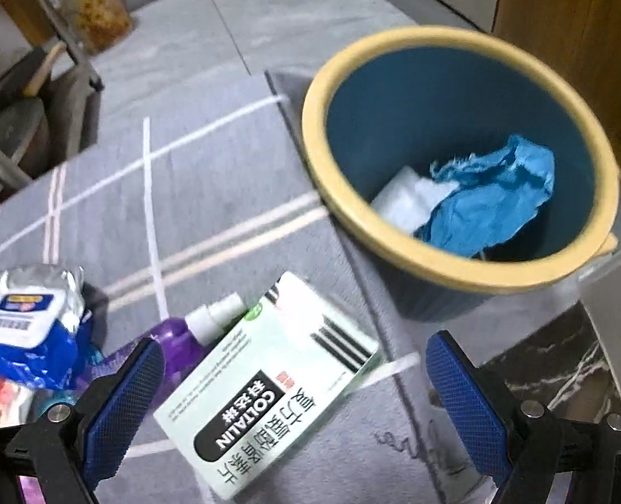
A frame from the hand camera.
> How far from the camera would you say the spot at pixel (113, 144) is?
31.1 centimetres.
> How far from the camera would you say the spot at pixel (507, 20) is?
42.1 centimetres.
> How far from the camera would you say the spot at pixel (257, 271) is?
22.9 centimetres.
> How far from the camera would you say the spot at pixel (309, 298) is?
19.7 centimetres.
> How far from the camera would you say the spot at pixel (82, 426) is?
6.1 centimetres.
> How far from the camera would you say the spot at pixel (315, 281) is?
21.9 centimetres.
